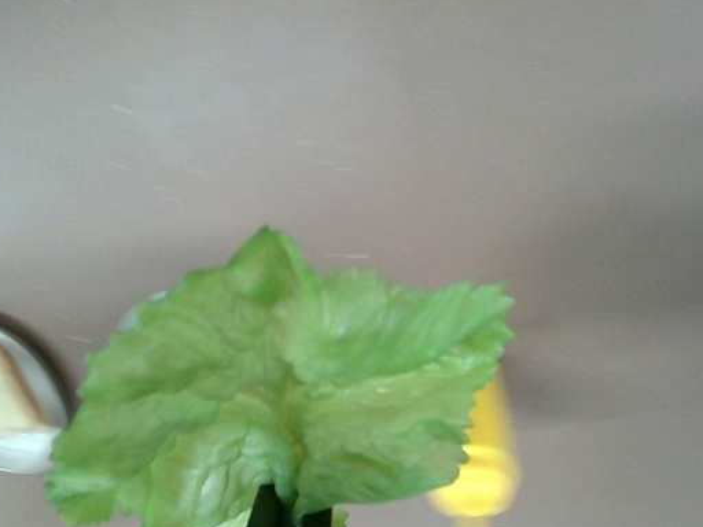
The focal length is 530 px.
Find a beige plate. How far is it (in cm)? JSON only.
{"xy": [21, 442], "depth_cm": 60.5}
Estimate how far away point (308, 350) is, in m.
0.153
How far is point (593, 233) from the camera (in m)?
0.376
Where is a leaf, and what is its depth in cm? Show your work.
Pixel: (282, 393)
Endpoints: (90, 357), (466, 449)
Span in the image = sqrt((466 - 90)^2 + (449 - 357)^2) = 387 px
Actual span ≈ 11.4 cm
Distance from the camera = focal length * actual span / span in the image = 530 * 11.4 / 387 = 15.6 cm
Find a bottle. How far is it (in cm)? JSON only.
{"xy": [481, 468], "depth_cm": 31.8}
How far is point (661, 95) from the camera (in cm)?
33.3
